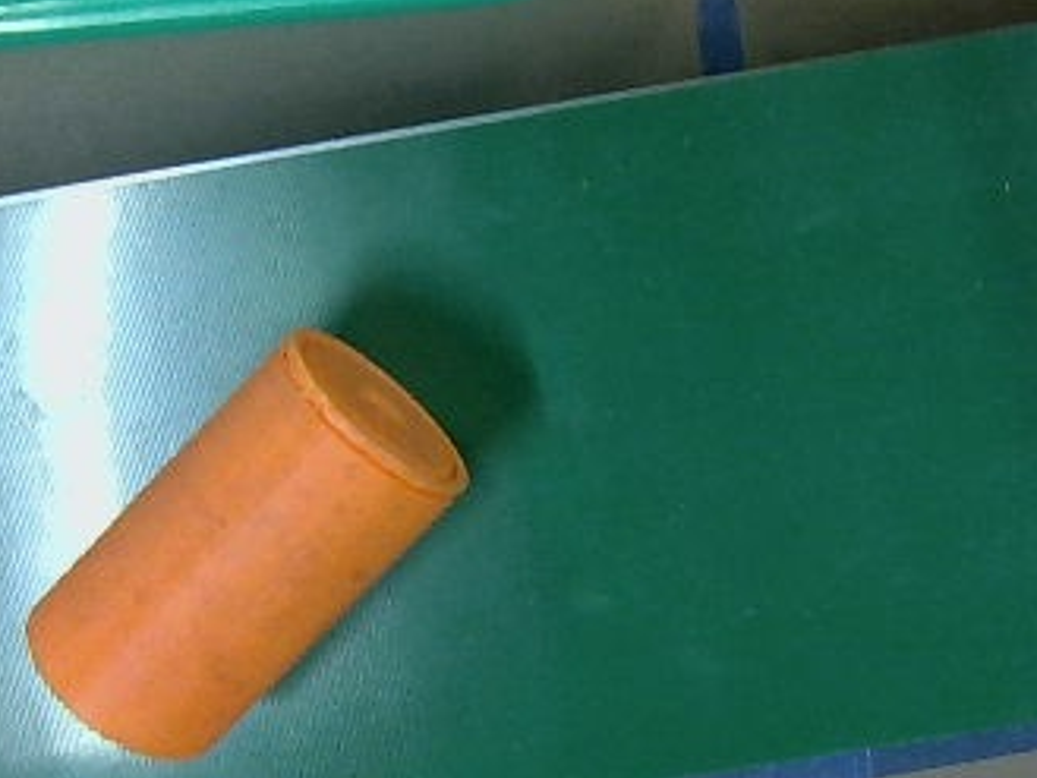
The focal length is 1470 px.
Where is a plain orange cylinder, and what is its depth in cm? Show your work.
Pixel: (326, 470)
Edge pixels: (83, 719), (401, 387)
Apparent span = √((401 − 83)² + (719 − 387)²) = 460 px
Real span ≈ 9.0 cm
Distance = focal length × real span ÷ apparent span = 1470 × 9.0 ÷ 460 = 28.8 cm
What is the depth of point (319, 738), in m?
0.32
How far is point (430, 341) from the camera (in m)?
0.31
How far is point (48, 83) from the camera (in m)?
0.36
